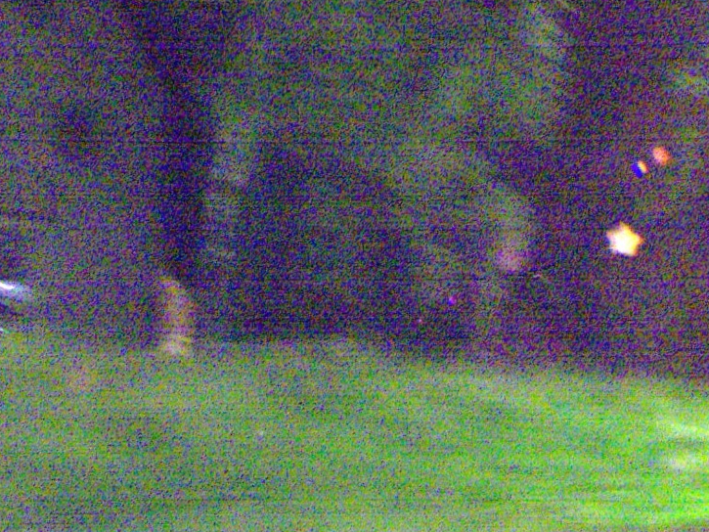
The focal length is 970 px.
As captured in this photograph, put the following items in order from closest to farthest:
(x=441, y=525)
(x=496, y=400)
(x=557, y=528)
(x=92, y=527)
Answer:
(x=92, y=527), (x=441, y=525), (x=557, y=528), (x=496, y=400)

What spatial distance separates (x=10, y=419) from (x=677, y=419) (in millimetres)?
8830

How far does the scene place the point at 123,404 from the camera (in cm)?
806

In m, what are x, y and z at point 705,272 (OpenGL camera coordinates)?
(6.87, -0.16, -19.48)

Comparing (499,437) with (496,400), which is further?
(496,400)

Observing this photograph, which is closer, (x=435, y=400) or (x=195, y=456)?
(x=195, y=456)

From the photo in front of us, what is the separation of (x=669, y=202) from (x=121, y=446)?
1336 cm

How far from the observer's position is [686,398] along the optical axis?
1537 centimetres

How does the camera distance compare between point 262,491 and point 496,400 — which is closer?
point 262,491

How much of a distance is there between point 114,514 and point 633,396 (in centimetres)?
995

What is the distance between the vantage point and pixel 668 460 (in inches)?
411

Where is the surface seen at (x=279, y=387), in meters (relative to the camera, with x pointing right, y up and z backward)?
(-0.78, -1.22, -9.99)

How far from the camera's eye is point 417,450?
8.42 meters

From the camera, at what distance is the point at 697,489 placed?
9677mm

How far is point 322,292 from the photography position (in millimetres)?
21493

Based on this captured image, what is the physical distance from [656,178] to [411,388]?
9.45 m

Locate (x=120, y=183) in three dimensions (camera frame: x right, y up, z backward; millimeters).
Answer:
(-5430, 1819, -22687)

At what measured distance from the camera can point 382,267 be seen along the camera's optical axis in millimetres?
17828

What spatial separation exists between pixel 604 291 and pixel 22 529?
14542 mm

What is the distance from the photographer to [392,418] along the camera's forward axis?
915 centimetres

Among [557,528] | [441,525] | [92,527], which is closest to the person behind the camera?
[92,527]

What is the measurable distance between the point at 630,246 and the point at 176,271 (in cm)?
1344

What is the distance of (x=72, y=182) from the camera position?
21.9m
